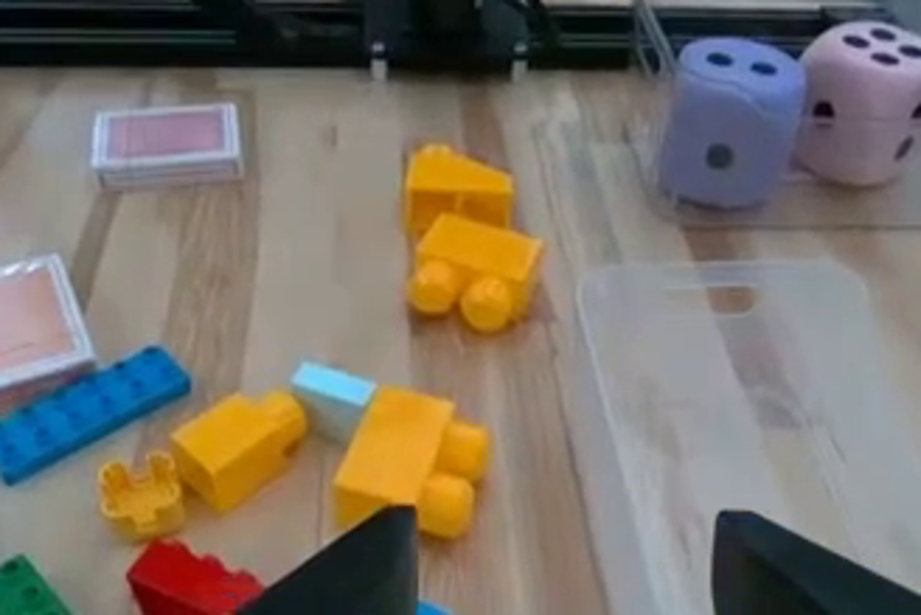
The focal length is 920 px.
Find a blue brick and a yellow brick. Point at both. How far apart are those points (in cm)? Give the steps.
Blue brick: pixel (105, 400), depth ≈ 44.4 cm
Yellow brick: pixel (237, 442), depth ≈ 40.6 cm
Difference across the image ≈ 7.7 cm
Depth difference = 44.4 - 40.6 = 3.8 cm
Distance = √(difference across the image² + depth difference²) = √(7.7² + 3.8²) = 8.6 cm
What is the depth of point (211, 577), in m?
0.360
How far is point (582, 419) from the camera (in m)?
0.469
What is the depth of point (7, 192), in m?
0.574
